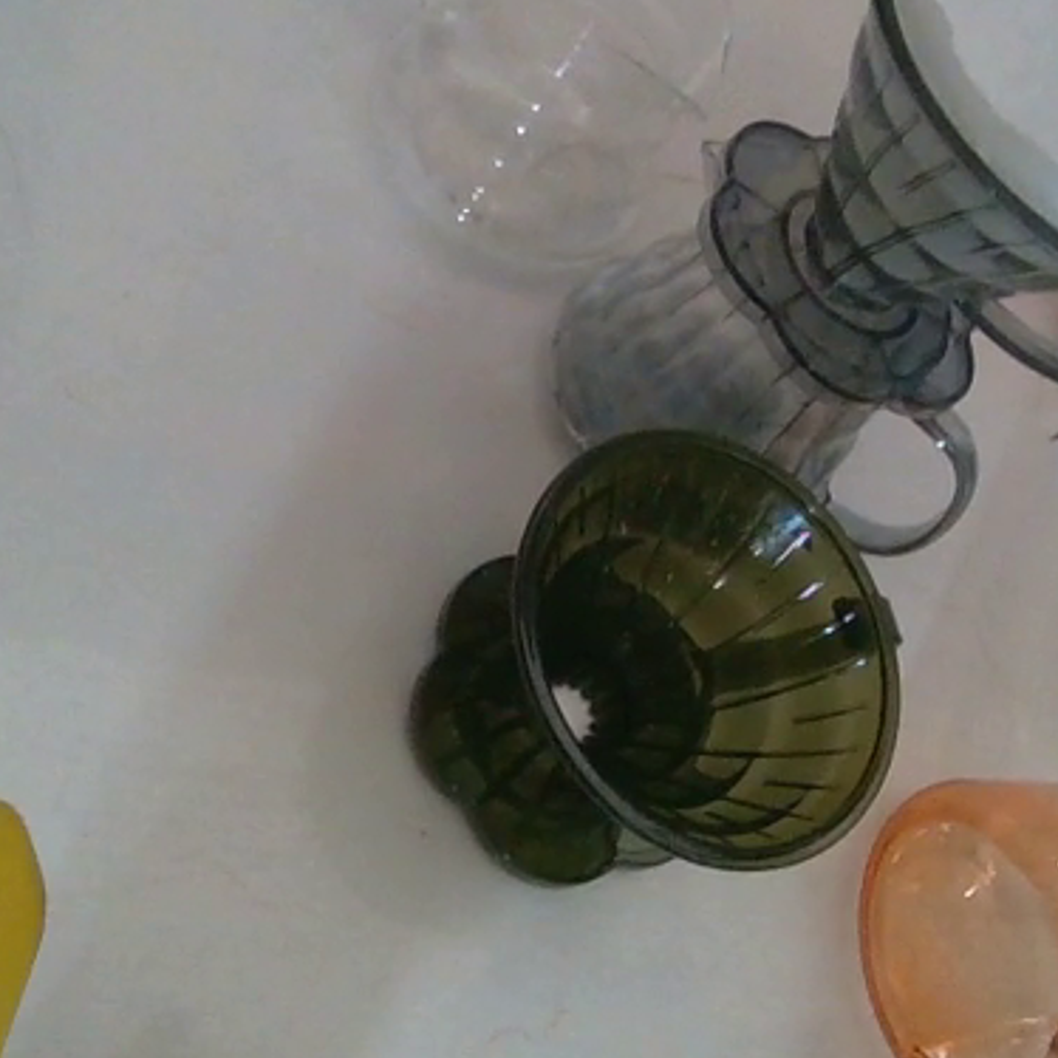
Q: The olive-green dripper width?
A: 0.122 m
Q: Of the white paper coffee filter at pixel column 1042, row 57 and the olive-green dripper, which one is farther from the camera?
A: The olive-green dripper
